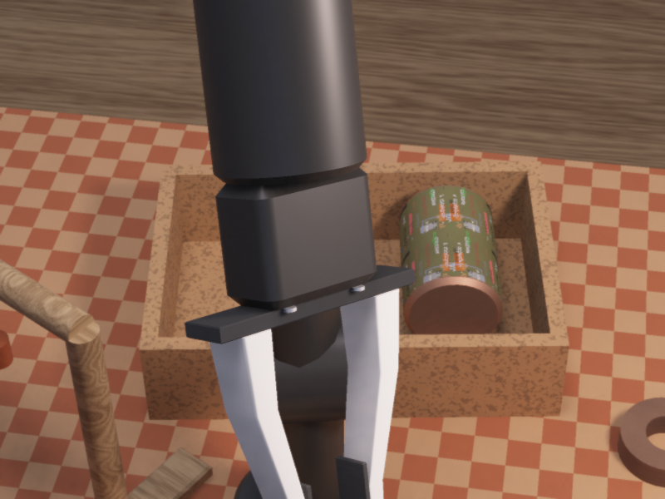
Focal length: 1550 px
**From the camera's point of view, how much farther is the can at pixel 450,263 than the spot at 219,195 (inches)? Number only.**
23.0

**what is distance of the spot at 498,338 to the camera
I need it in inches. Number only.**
42.7

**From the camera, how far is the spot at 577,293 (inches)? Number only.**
48.1

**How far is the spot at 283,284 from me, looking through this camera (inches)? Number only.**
21.5

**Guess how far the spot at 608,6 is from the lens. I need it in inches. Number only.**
111.1

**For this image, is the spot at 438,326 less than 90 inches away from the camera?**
yes

